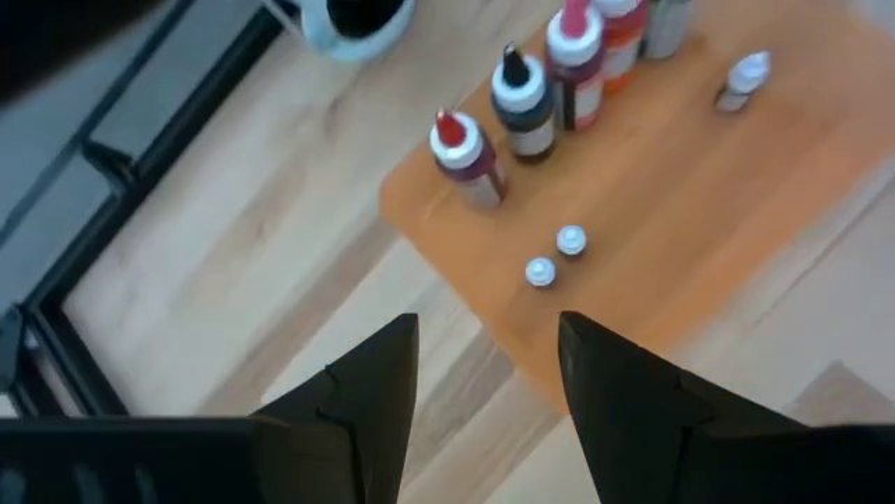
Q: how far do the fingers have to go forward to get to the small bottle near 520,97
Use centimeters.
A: 16.0 cm
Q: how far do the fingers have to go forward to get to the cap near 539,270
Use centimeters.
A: 16.4 cm
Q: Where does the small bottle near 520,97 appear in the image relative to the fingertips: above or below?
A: above
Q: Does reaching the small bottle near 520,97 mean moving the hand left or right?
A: right
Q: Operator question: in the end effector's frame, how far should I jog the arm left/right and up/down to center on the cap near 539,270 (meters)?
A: right: 0.044 m / down: 0.049 m
